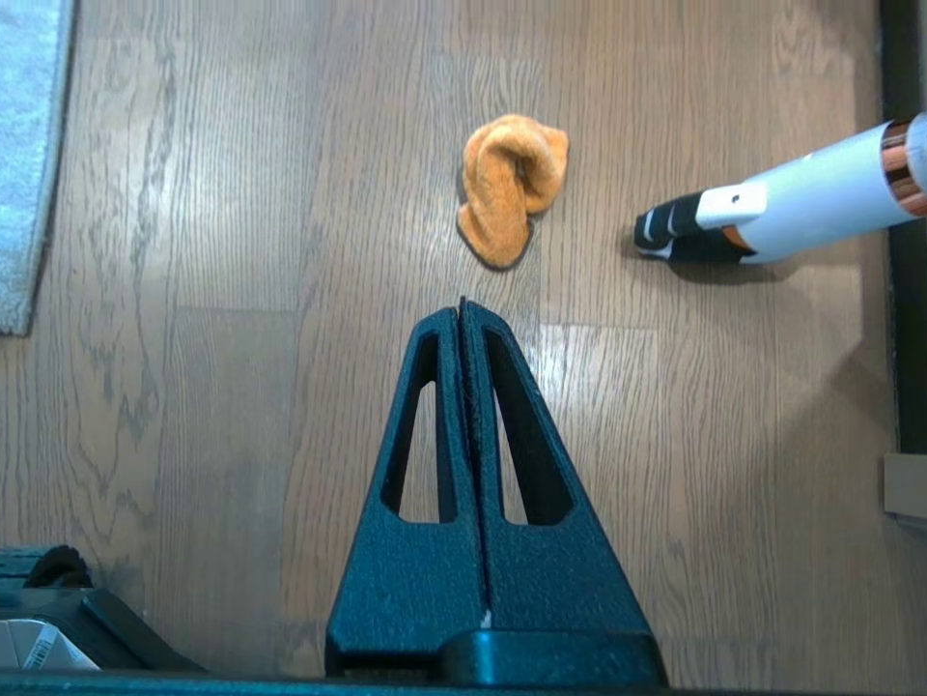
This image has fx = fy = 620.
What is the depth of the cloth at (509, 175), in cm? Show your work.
Real size ~ 14.7 cm
Edges: (478, 257), (532, 119)
Apparent size = sqrt((532 - 478)**2 + (257 - 119)**2) = 148 px
Distance from the camera = focal length * real size / apparent size = 620 * 14.7 / 148 = 61.6 cm
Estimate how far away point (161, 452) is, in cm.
63.0
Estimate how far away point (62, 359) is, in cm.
64.1
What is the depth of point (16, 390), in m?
0.64
